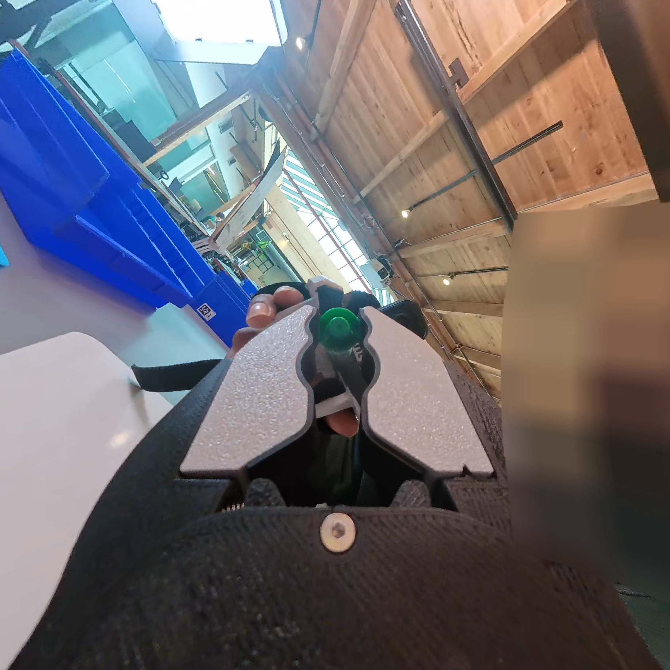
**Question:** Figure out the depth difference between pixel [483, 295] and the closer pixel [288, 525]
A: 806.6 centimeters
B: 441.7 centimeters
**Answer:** B: 441.7 centimeters

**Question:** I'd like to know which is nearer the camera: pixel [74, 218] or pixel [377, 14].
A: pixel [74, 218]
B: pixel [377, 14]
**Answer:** A: pixel [74, 218]

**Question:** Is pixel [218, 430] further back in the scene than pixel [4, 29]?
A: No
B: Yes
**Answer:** A: No

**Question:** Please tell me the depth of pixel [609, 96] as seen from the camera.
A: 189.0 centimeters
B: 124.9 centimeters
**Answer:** A: 189.0 centimeters

